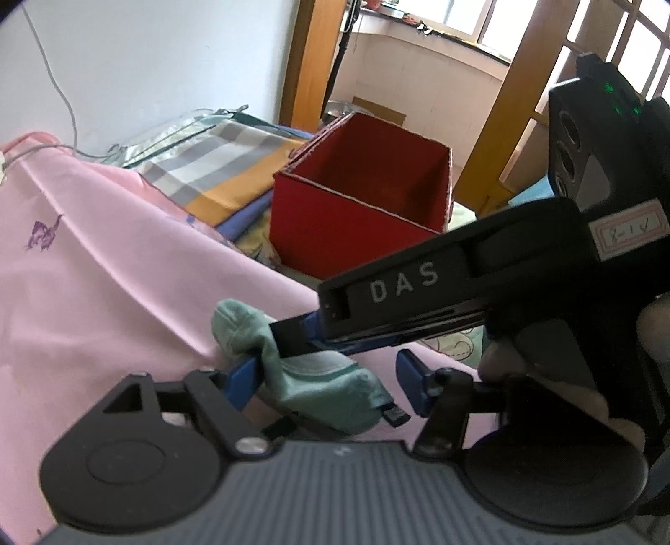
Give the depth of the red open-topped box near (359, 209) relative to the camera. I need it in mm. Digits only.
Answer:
303
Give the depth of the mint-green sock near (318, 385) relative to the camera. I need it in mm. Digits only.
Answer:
140
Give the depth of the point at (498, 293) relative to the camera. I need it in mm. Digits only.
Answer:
69
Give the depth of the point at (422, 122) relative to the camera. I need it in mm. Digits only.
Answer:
2085
